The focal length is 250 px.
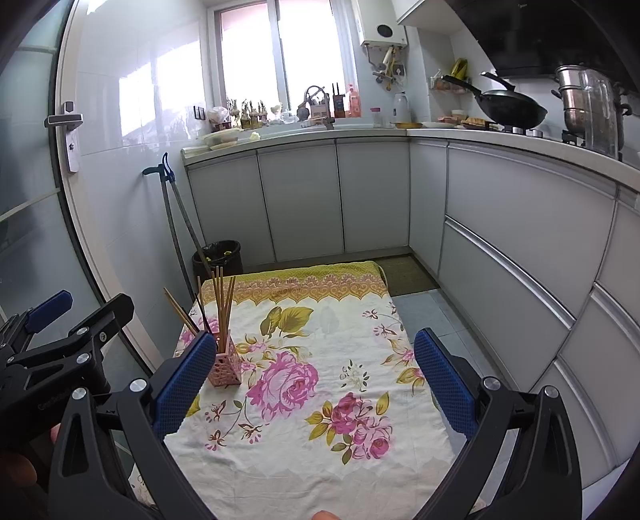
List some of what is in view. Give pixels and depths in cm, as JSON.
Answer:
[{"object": "pink perforated holder", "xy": [226, 366], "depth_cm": 44.9}, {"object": "floral cloth", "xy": [320, 320], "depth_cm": 63.8}]

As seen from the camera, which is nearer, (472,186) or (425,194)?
(472,186)

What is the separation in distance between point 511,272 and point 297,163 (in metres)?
1.064

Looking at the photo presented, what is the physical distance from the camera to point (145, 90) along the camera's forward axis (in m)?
0.672

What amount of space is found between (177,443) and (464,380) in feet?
1.674

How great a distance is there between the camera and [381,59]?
4.218 ft

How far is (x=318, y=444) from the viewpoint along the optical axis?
1.129 feet

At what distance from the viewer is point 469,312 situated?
0.849 metres

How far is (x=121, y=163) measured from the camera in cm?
61.6

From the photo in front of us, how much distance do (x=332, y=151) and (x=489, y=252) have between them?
34.48 inches

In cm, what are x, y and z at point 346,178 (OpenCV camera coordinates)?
(16.2, -45.4, 123.7)

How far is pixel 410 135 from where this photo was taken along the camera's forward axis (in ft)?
3.559

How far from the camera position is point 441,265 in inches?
42.11

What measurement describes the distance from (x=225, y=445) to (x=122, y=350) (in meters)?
0.368

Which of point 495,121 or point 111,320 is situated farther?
point 495,121

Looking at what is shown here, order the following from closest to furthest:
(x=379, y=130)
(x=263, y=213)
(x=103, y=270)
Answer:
(x=103, y=270) → (x=379, y=130) → (x=263, y=213)

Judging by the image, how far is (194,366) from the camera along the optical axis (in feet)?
0.308

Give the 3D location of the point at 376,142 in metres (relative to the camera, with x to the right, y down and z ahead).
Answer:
(0.318, -0.640, 1.150)
